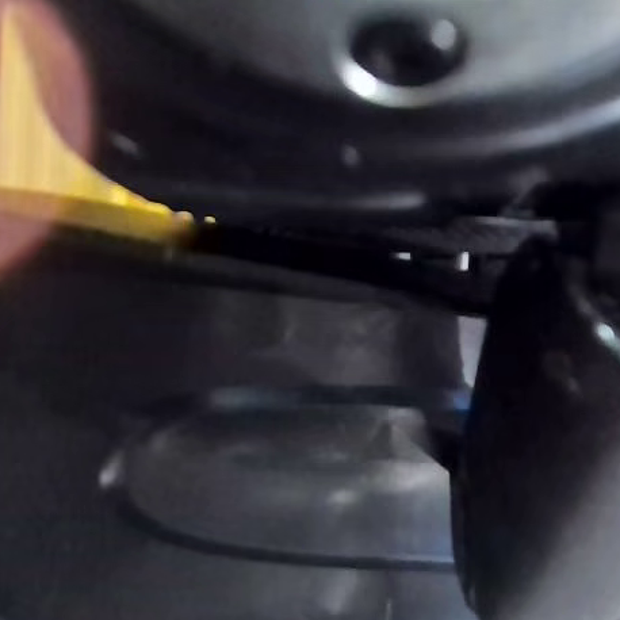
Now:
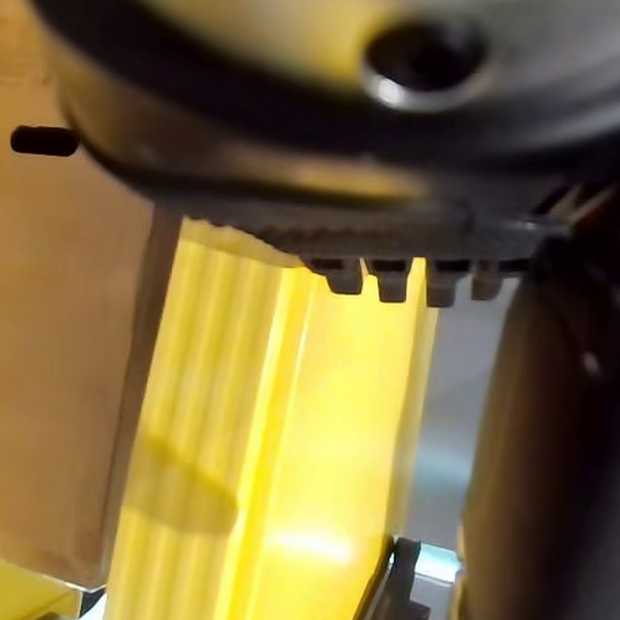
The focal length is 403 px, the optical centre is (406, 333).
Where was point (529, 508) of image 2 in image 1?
on the gripper
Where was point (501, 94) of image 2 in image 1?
moved
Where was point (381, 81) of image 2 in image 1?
moved
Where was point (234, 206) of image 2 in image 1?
on the gripper
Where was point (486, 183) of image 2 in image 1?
on the gripper
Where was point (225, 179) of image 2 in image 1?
on the gripper
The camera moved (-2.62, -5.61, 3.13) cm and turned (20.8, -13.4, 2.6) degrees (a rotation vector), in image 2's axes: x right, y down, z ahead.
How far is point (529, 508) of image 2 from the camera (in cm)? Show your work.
In image 1: it moves with the camera, so can't triangulate
Estimated depth ~ 5.8 cm
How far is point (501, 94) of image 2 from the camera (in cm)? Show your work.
In image 1: it moved, so can't triangulate
Estimated depth ~ 4.2 cm
